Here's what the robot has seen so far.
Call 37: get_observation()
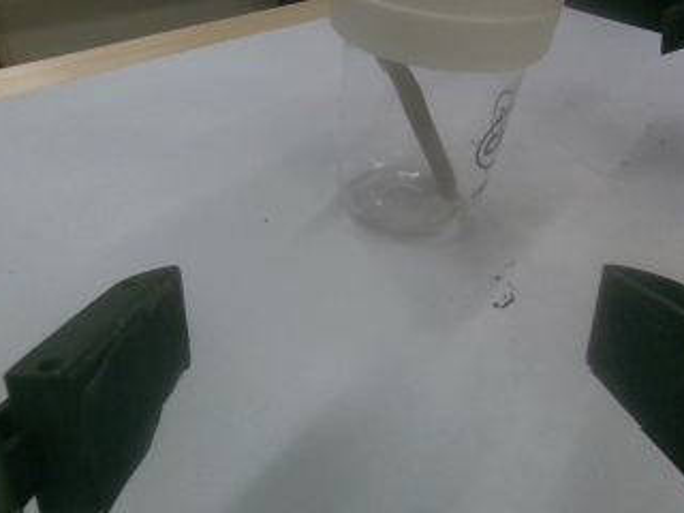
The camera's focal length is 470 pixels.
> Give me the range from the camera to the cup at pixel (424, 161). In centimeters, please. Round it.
19 cm
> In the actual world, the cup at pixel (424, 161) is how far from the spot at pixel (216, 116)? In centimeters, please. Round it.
16 cm
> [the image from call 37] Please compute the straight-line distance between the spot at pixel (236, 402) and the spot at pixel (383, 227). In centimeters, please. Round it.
10 cm
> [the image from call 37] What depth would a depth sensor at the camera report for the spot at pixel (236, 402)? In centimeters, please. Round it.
16 cm
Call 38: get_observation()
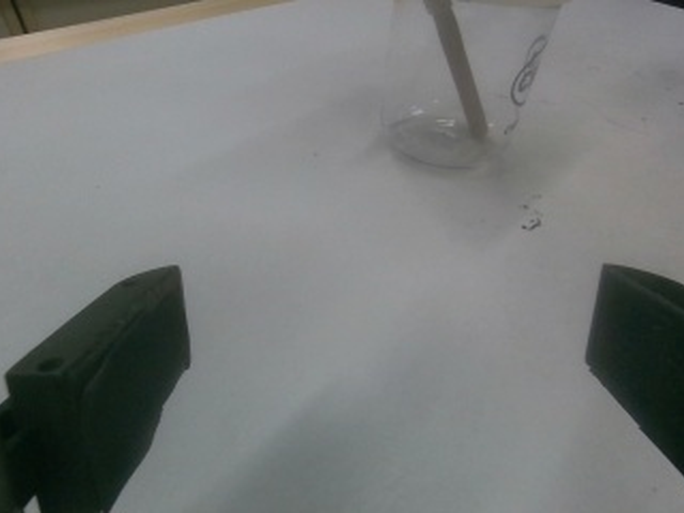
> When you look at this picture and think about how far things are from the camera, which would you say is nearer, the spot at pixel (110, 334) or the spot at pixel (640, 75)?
The spot at pixel (110, 334)
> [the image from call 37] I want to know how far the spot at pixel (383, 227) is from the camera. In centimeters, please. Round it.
22 cm
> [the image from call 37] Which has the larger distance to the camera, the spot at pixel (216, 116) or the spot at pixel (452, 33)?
The spot at pixel (216, 116)
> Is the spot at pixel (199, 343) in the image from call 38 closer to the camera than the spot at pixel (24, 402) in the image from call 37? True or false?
False
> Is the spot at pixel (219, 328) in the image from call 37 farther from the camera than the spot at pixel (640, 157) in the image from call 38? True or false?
False
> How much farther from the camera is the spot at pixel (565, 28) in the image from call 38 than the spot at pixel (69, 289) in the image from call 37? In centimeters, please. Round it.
23 cm
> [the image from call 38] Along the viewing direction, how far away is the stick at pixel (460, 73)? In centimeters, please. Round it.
20 cm
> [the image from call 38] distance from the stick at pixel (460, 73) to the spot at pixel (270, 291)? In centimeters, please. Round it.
12 cm
